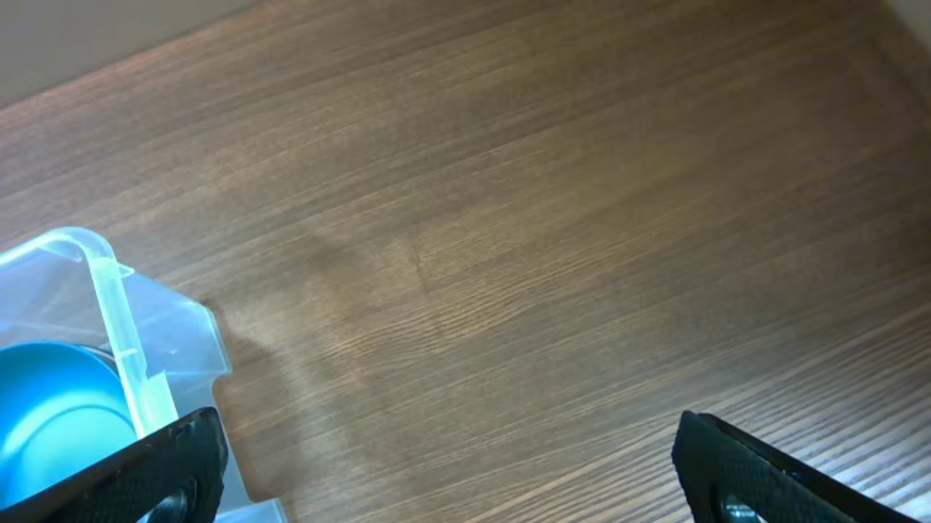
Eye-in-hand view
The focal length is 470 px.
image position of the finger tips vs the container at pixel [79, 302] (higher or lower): Lower.
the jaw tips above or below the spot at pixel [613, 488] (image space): Above.
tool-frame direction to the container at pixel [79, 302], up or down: Down.
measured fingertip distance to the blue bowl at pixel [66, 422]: 38.5 centimetres.
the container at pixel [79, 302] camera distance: 31.3 centimetres.
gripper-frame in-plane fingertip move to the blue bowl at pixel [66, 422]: Left 28.7 centimetres, down 17.6 centimetres.
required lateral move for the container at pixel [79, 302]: Left.
